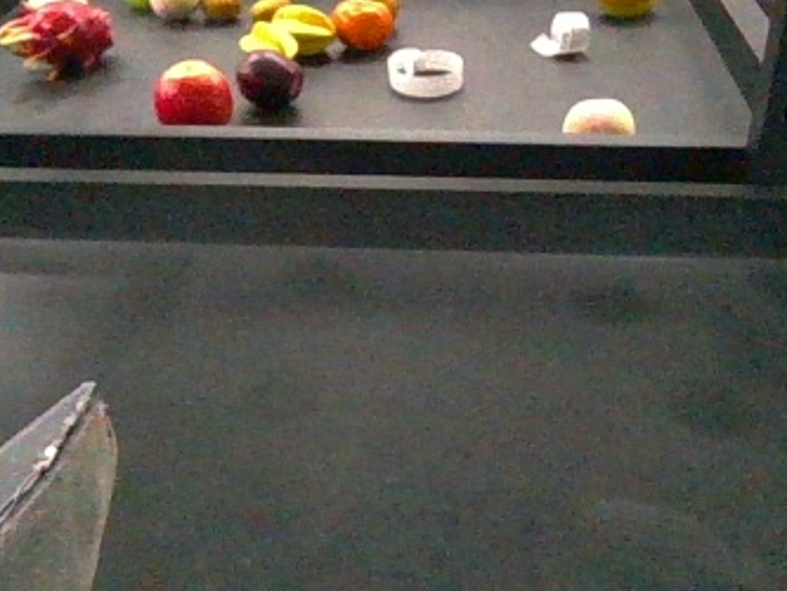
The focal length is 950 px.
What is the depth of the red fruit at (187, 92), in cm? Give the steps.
Actual size ≈ 8.8 cm
Opposite edges: (154, 92), (230, 92)
Size in the image = 230 - 154 = 76 px
Depth = focal length * actual size / size in the image = 950 * 8.8 / 76 = 110.0 cm
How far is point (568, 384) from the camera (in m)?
0.751
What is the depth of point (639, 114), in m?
1.157
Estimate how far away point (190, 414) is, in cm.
72.9
